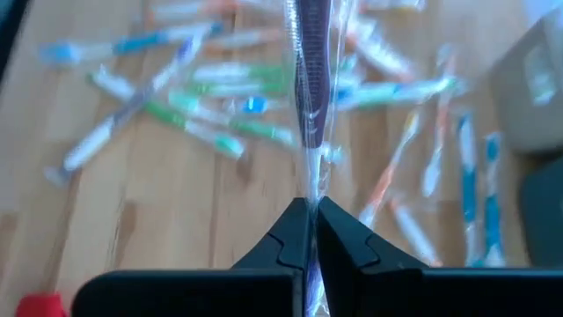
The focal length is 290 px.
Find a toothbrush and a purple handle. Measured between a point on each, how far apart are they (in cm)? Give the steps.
Toothbrush: pixel (59, 174), depth: about 26.5 cm
Purple handle: pixel (313, 127), depth: about 9.0 cm
Difference in the image plane: about 22.3 cm
Depth difference = 26.5 - 9.0 = 17.5 cm
Straight-line distance = sqrt(difference in the image plane^2 + depth difference^2) = sqrt(22.3^2 + 17.5^2) = 28.3 cm
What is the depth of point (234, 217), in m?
0.27
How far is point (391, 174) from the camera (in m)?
0.29
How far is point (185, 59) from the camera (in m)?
0.29
